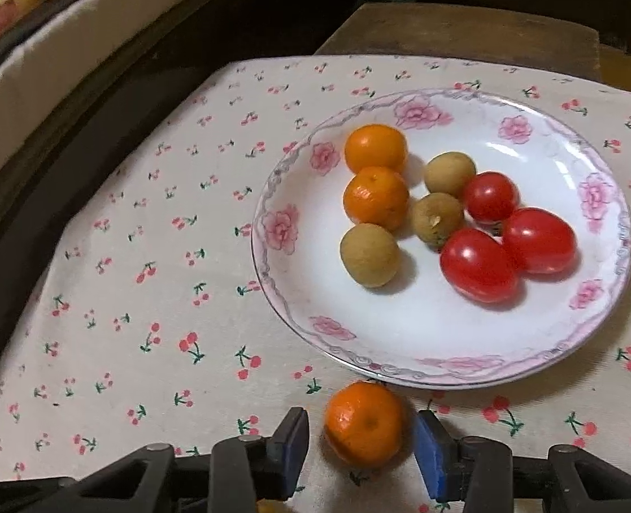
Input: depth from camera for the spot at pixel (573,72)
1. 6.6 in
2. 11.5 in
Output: 2. 11.5 in
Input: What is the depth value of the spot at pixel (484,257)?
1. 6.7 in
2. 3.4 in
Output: 1. 6.7 in
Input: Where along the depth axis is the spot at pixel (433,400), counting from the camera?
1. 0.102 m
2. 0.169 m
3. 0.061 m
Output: 2. 0.169 m
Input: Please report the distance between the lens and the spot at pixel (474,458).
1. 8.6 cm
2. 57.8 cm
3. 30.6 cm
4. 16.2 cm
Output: 1. 8.6 cm
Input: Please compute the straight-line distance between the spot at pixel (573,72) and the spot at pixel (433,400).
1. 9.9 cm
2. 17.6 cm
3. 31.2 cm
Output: 3. 31.2 cm
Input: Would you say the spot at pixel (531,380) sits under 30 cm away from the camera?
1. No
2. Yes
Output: 2. Yes
